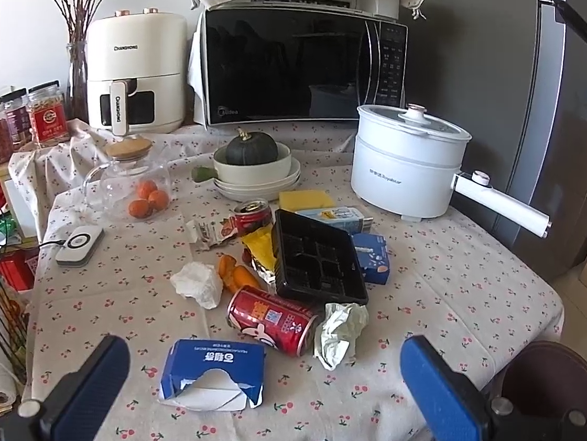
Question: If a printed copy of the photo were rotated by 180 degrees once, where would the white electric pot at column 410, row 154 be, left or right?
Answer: left

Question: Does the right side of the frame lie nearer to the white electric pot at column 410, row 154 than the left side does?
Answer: yes

